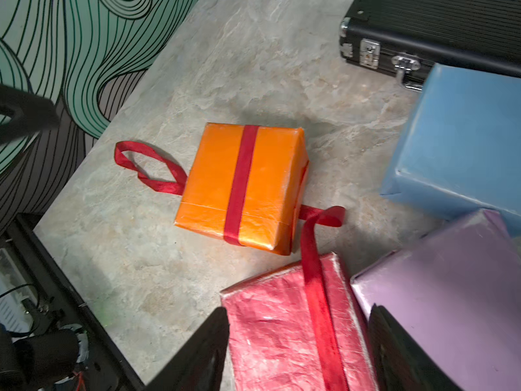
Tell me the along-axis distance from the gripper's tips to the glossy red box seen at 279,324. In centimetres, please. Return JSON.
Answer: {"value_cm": 7.5}
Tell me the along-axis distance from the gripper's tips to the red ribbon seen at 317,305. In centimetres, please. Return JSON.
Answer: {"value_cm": 7.9}
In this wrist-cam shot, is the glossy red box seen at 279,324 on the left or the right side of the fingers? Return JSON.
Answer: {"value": "left"}
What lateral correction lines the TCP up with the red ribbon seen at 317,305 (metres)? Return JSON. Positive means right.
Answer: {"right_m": 0.022}
